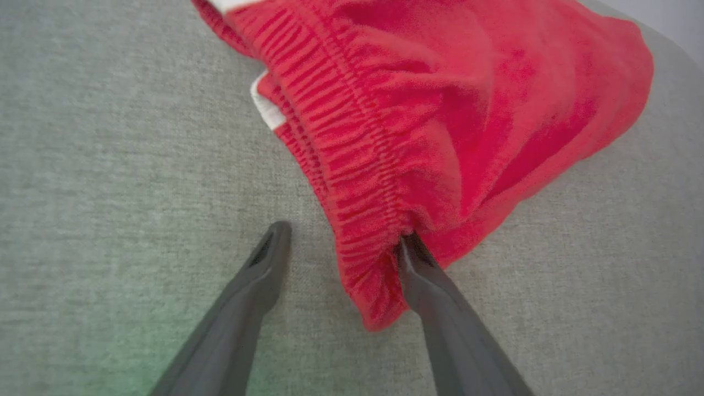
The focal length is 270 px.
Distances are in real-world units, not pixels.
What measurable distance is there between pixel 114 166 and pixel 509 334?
0.503ft

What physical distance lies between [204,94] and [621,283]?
208 mm

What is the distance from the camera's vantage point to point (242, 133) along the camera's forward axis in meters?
0.097

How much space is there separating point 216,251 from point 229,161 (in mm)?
30

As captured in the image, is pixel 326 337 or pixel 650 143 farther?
pixel 650 143

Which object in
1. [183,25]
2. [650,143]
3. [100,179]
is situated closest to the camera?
[100,179]

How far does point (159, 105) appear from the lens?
0.092 metres

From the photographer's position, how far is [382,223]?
0.089 m

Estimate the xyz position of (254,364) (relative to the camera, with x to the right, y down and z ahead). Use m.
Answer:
(-0.029, 0.052, 0.082)

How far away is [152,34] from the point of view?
10.1 centimetres

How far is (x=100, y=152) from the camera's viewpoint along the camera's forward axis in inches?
3.27

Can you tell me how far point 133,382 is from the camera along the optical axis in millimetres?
73

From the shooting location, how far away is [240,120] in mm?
98

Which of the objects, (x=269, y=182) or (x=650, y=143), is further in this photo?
(x=650, y=143)

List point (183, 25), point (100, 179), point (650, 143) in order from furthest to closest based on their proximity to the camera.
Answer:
1. point (650, 143)
2. point (183, 25)
3. point (100, 179)

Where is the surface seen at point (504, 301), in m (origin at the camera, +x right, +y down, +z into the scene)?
(0.062, 0.044, 0.109)

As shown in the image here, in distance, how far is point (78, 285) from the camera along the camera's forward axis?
73 mm

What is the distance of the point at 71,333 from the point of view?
7.1 cm

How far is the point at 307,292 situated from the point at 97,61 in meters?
0.109

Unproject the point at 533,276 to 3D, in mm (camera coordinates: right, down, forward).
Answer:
(79, 36, 116)

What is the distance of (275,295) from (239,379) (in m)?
0.024

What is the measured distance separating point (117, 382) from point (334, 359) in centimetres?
6.2

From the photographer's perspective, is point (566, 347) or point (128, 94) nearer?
point (128, 94)
